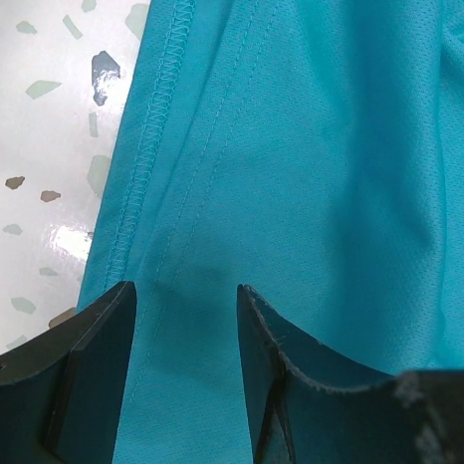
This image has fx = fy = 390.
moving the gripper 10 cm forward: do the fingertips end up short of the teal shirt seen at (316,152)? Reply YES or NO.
NO
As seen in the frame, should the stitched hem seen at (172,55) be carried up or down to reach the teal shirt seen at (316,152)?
down
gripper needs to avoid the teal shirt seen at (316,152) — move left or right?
left
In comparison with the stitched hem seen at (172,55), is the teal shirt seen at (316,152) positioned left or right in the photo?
right
